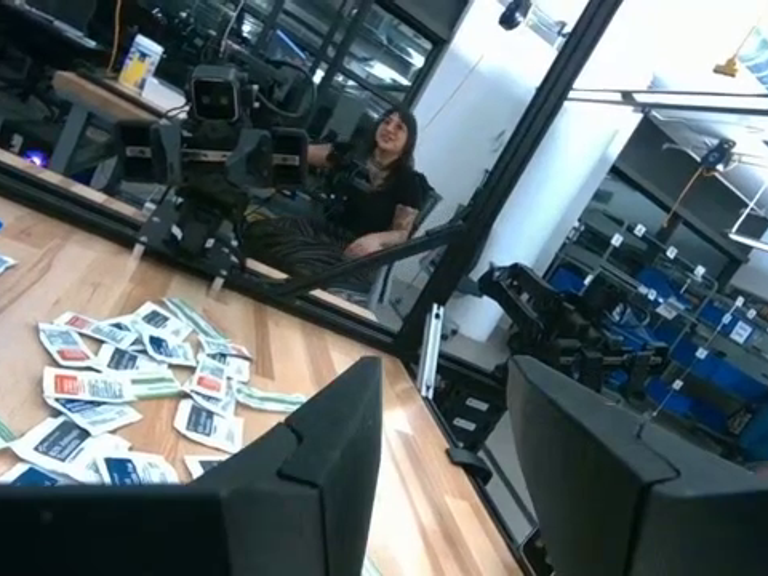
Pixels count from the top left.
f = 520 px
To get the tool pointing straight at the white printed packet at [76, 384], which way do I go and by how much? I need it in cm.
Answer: It needs 25.6 cm to the left and 14.1 cm down.
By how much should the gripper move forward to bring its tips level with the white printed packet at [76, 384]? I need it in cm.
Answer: Roughly 24.2 cm.
